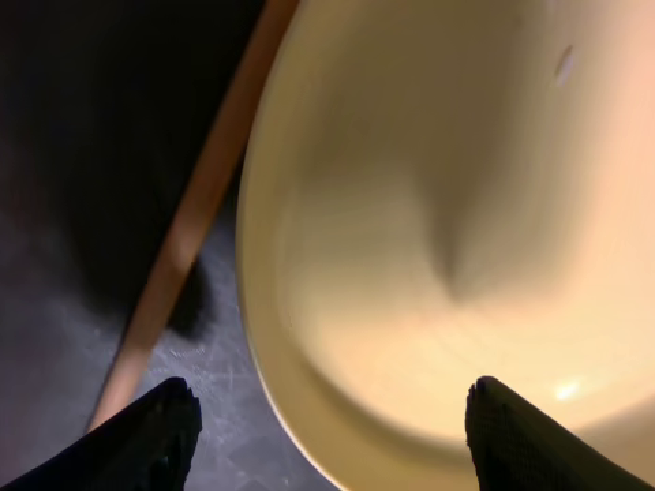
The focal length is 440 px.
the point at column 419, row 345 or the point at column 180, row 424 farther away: The point at column 419, row 345
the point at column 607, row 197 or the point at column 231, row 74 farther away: The point at column 607, row 197
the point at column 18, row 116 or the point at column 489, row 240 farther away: The point at column 489, row 240
